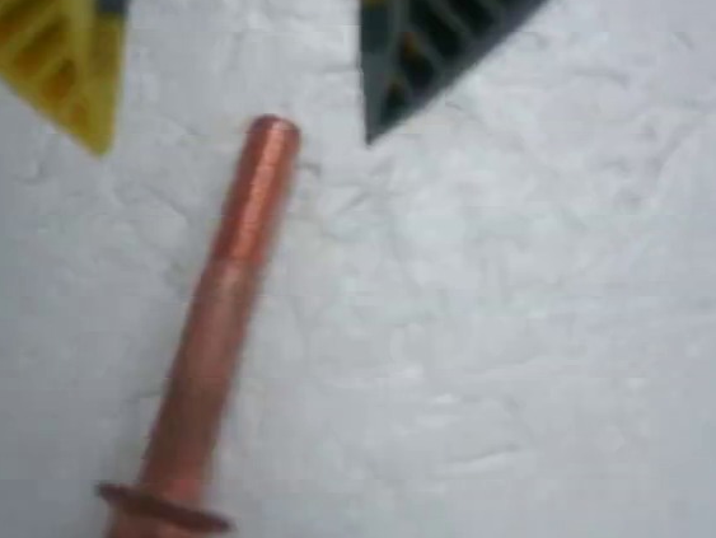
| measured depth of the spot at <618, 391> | 20 cm |
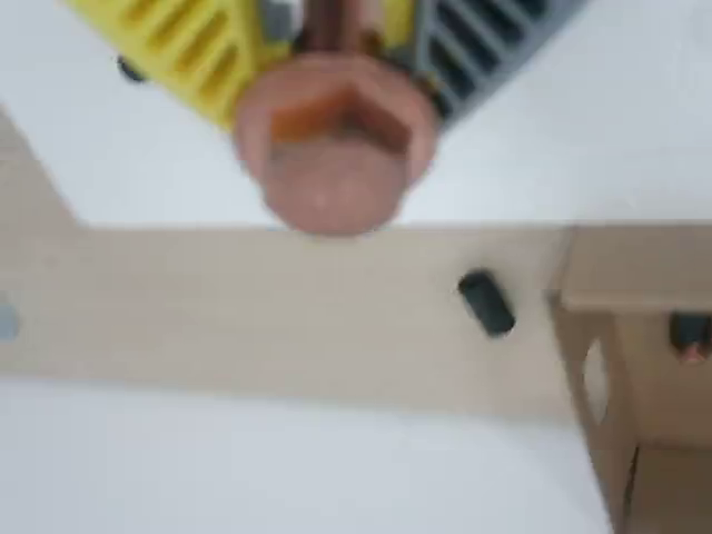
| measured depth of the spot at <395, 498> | 37 cm |
